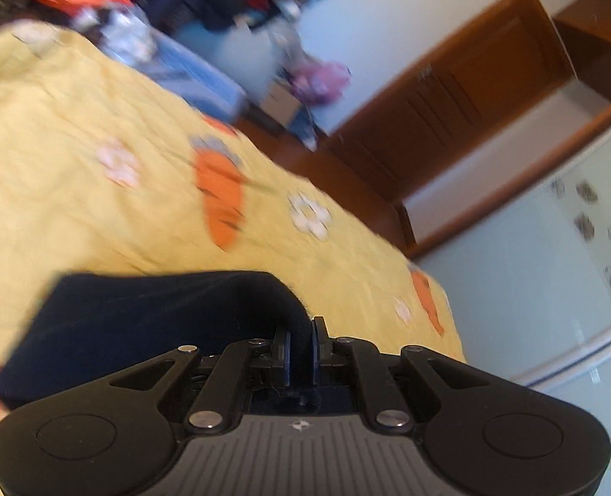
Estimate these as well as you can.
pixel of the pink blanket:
Pink blanket not found
